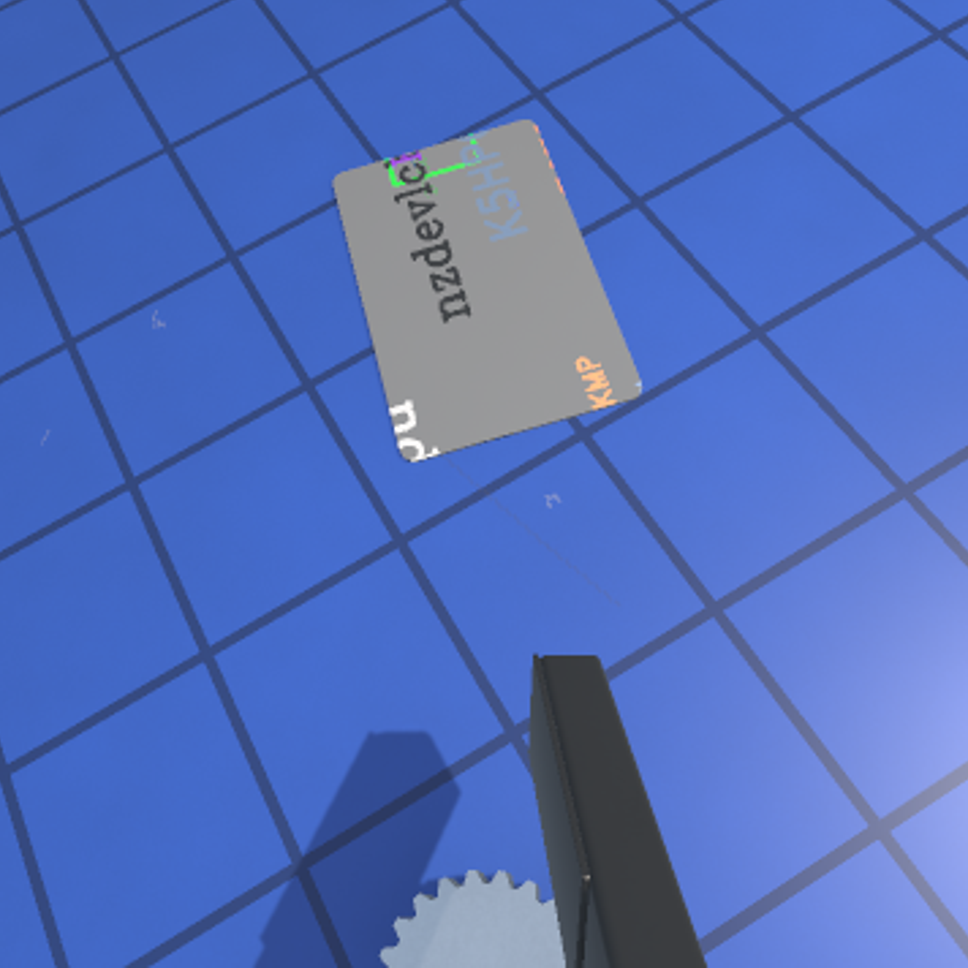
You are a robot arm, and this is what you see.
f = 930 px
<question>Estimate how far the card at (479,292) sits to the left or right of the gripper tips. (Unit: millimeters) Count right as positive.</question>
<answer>44</answer>
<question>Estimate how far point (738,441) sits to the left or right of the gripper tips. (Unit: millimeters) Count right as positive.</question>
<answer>95</answer>
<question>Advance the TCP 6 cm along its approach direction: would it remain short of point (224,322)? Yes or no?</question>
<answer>Yes</answer>
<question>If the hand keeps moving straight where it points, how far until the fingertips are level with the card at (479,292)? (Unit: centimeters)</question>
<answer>10.0</answer>
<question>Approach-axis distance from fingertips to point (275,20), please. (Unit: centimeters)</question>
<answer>18.0</answer>
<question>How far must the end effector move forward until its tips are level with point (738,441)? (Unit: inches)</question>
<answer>2.6</answer>
